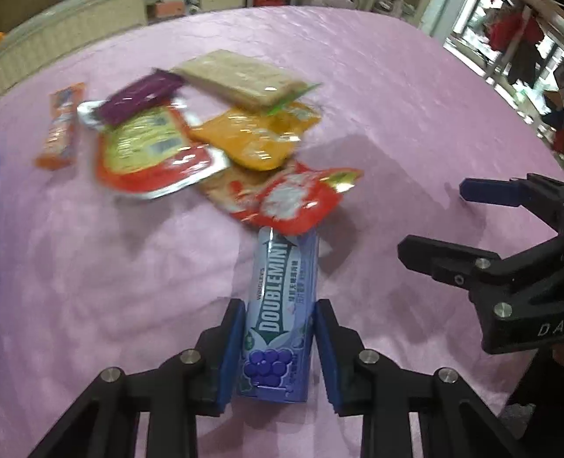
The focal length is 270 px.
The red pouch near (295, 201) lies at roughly 13 cm from the camera.
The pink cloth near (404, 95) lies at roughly 24 cm from the camera.
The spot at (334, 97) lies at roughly 21 cm from the camera.
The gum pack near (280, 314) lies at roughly 11 cm from the camera.
